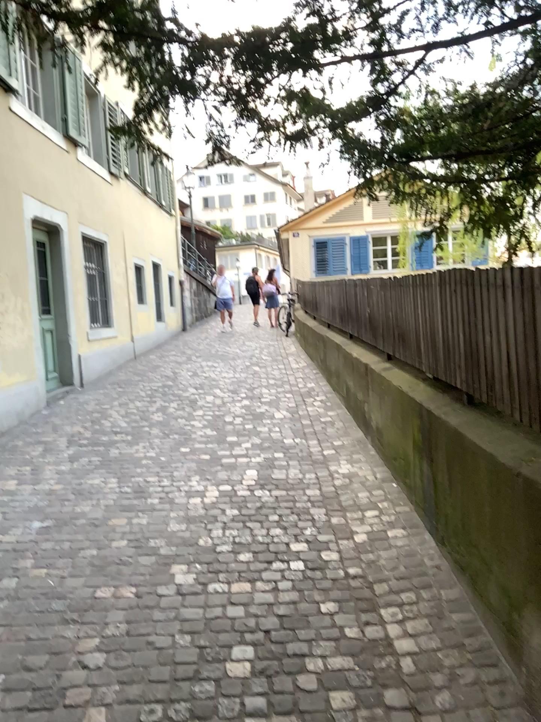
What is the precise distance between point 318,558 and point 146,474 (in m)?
1.83

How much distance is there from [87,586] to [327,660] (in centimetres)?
123

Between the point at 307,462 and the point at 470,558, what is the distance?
219 cm

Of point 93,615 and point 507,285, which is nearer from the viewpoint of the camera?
point 507,285

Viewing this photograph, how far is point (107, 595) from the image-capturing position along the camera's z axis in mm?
2799

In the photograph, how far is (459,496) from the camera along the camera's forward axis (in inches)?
104

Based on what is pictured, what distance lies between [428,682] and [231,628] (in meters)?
0.81

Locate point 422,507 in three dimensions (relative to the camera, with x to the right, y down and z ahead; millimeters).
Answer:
(854, 840, 3404)

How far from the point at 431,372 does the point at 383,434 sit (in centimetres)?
107

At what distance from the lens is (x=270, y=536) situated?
11.2 feet

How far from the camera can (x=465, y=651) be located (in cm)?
229

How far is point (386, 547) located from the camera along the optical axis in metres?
3.18

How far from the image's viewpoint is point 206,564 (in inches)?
122

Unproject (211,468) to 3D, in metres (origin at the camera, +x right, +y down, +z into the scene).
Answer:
(-0.46, 0.83, 4.60)

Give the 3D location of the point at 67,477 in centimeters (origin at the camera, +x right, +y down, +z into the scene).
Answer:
(-151, 87, 446)

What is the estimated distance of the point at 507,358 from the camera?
2.30 m

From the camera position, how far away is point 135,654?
237 cm

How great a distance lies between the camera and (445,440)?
281cm

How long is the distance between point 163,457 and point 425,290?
264cm
